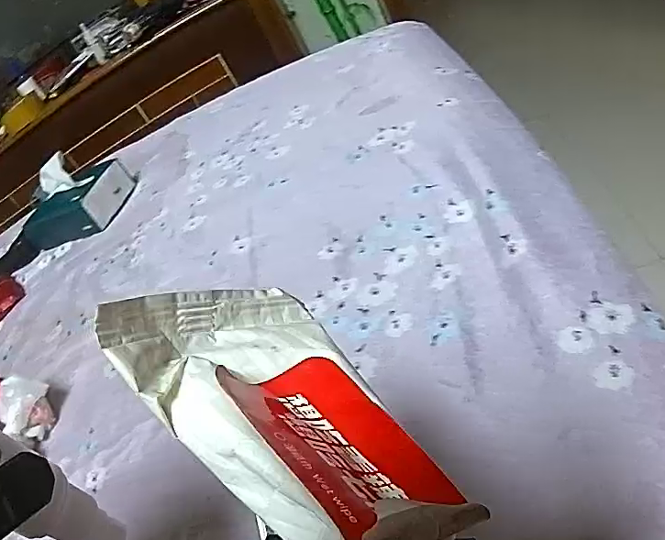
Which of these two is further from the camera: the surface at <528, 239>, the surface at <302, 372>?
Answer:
The surface at <528, 239>
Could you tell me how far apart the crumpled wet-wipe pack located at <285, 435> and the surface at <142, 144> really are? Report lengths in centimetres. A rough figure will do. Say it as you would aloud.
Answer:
Seventy-nine centimetres
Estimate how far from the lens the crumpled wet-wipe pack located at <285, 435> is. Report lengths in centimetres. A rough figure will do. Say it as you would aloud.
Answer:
Nine centimetres
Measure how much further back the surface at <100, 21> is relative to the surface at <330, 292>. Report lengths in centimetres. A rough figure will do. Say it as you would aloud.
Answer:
Seventy-four centimetres
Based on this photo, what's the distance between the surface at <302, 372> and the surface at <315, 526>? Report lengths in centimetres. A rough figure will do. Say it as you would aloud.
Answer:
Three centimetres
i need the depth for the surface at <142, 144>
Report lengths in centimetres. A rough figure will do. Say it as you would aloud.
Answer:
Eighty centimetres
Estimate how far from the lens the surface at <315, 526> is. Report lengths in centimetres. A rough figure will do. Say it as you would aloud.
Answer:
Eight centimetres
